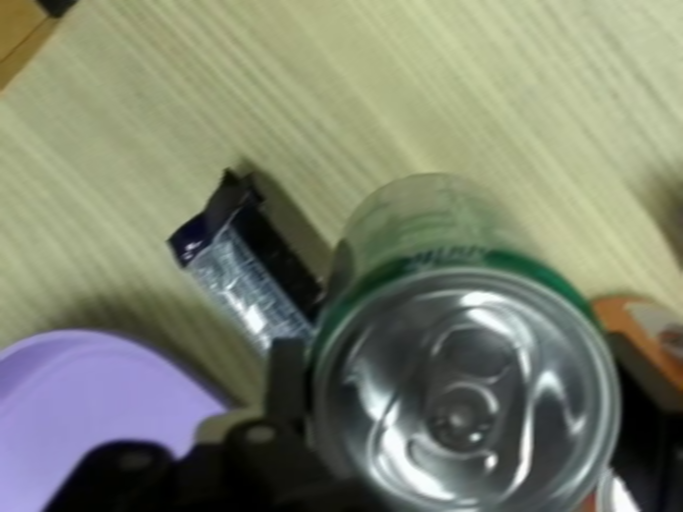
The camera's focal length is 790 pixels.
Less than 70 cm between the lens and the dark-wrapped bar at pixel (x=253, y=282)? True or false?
true

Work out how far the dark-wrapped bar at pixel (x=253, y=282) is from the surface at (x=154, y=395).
7.5 cm

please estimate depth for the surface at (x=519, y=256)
14.8 cm

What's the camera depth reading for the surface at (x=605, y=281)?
30.2 cm

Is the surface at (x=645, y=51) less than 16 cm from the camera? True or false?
false

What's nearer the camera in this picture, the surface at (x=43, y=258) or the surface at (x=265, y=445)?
the surface at (x=265, y=445)

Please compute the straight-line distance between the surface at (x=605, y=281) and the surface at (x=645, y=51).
8.2 cm

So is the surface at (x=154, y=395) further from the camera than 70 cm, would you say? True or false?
false

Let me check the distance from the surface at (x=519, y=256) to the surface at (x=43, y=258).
23.7 cm

